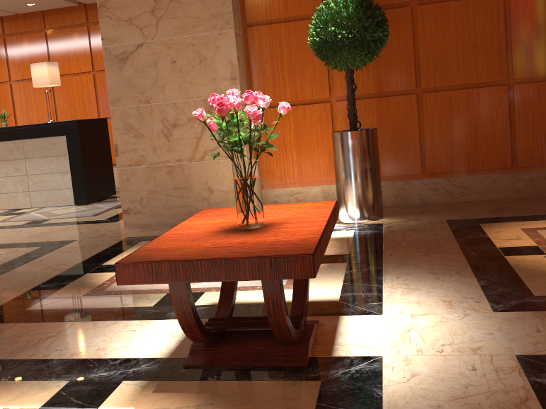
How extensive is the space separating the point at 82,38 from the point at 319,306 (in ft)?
28.1

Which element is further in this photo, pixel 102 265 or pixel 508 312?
pixel 102 265

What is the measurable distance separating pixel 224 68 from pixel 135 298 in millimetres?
2833

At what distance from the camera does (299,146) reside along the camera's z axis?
615 centimetres

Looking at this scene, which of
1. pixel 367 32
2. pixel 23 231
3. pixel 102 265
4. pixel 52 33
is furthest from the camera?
pixel 52 33

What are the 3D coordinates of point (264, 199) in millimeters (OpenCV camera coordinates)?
(-87, -55, 6331)

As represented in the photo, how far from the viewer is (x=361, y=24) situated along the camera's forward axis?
16.6 ft

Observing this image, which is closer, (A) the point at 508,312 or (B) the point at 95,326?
(A) the point at 508,312

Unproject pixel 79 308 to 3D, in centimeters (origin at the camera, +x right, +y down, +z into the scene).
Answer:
(-112, 60, 360)

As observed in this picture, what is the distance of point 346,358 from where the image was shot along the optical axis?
2581 mm

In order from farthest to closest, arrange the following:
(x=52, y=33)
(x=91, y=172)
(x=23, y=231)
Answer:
(x=52, y=33)
(x=91, y=172)
(x=23, y=231)

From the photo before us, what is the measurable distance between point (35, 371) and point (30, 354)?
0.25 metres

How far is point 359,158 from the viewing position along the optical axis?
5324 millimetres

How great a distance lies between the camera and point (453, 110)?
19.2ft

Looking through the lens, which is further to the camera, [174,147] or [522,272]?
[174,147]

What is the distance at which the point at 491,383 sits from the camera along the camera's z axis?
2.27 metres

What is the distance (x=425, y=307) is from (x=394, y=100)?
320 centimetres

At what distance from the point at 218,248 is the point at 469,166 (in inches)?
163

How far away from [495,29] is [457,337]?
3.86 m

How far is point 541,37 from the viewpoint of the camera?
18.4 feet

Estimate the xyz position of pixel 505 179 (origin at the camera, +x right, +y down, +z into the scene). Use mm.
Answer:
(2156, -235, 5908)

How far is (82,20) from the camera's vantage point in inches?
406

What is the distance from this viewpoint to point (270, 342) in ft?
8.85
